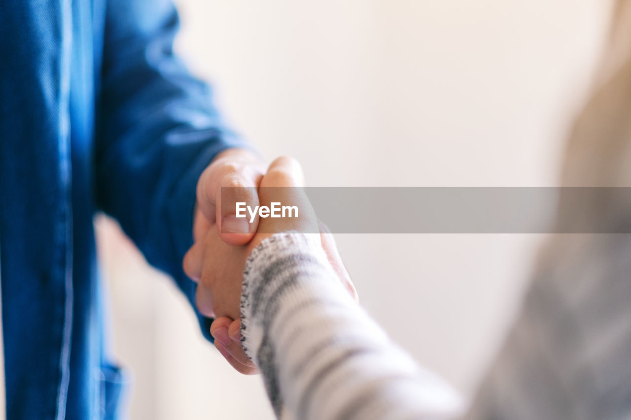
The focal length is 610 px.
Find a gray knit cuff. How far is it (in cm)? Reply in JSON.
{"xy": [272, 278], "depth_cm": 46.5}
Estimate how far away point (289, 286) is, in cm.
45.0
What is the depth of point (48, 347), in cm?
58.4
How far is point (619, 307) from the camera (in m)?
0.410
